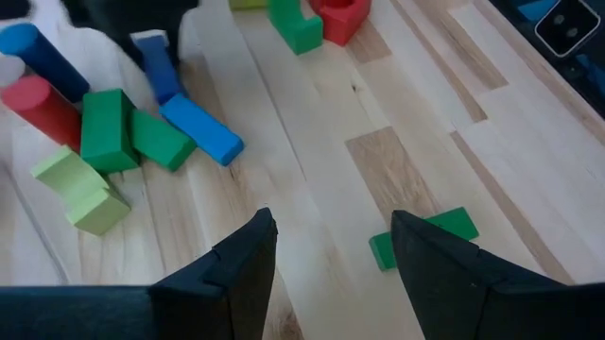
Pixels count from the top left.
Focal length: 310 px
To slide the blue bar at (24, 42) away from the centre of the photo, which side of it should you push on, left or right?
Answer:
right
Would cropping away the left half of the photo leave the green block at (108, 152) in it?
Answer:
no
